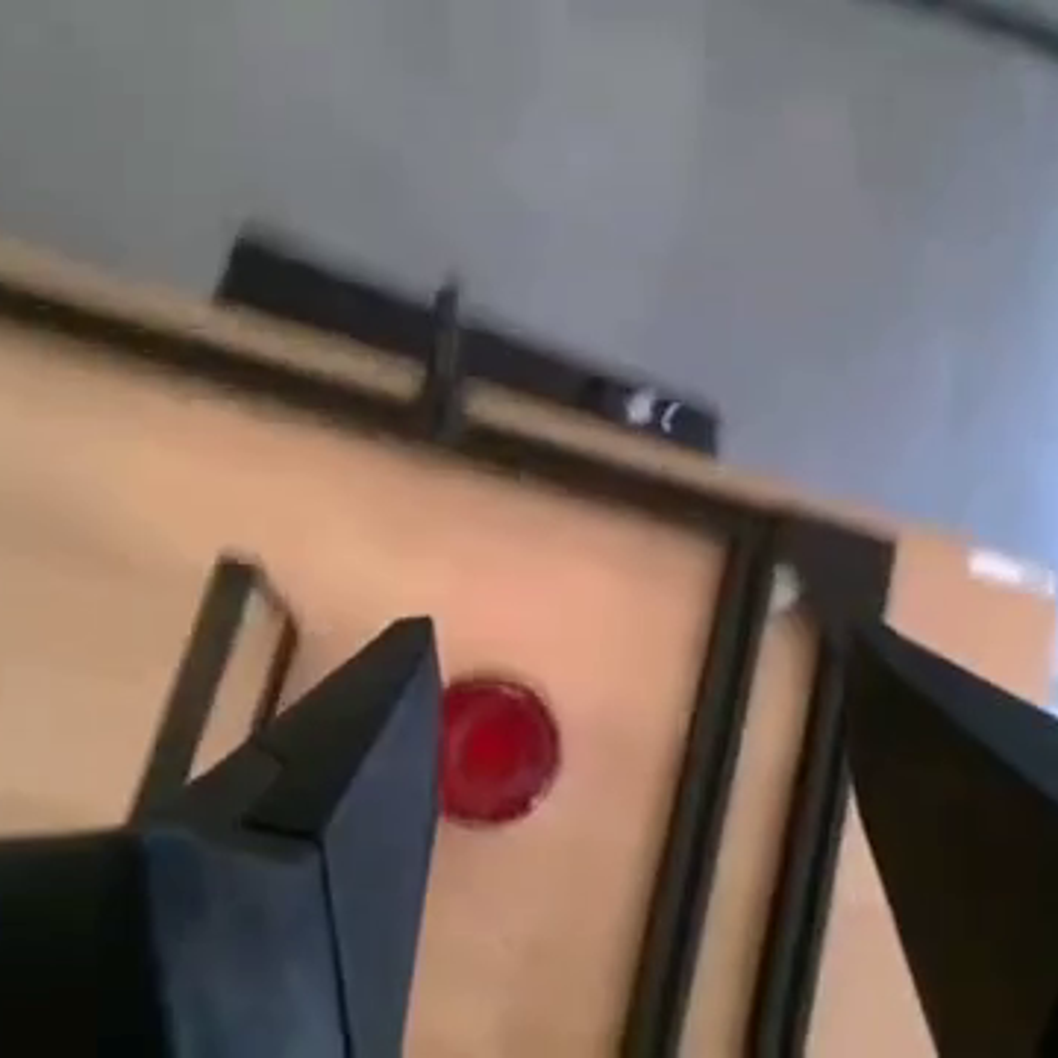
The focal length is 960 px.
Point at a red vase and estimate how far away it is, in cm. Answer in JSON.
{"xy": [495, 745], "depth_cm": 39.3}
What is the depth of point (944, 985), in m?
0.085
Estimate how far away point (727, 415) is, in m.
1.391
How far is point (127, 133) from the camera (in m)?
1.315
